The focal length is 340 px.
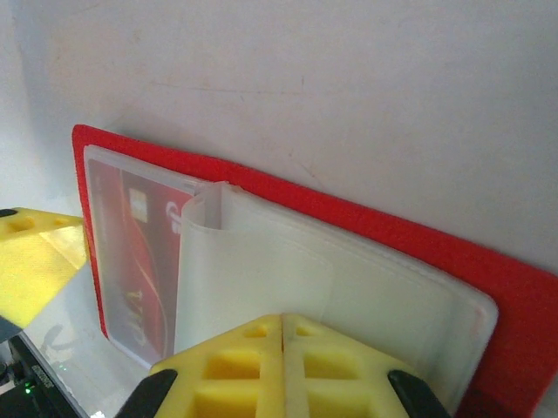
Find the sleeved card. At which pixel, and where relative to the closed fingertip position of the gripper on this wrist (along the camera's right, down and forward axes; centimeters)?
(132, 252), offset (-5.5, -1.7, 3.3)

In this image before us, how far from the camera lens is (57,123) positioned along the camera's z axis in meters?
0.18

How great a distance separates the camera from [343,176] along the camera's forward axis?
78mm

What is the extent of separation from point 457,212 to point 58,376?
395mm

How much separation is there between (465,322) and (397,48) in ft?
0.17

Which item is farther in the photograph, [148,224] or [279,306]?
[148,224]

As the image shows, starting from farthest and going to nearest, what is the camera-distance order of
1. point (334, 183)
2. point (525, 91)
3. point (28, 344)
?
point (28, 344) → point (334, 183) → point (525, 91)

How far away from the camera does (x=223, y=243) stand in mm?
98

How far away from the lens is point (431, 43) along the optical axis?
6.1cm

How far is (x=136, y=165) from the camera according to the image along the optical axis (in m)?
0.11

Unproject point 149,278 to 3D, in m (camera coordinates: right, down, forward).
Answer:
(-0.047, 0.025, 0.125)

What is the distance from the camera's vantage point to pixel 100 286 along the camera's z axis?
0.15 metres

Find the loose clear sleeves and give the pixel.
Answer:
[349, 279]

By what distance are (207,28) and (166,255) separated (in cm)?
7.1

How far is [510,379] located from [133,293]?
123mm

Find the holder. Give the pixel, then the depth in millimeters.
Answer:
(496, 271), 60 millimeters

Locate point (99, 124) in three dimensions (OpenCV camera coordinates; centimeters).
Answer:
(-7.7, -3.7, 14.8)

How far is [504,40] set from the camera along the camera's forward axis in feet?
0.18

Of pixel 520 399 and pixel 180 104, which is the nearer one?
pixel 520 399

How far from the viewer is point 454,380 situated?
0.221 feet
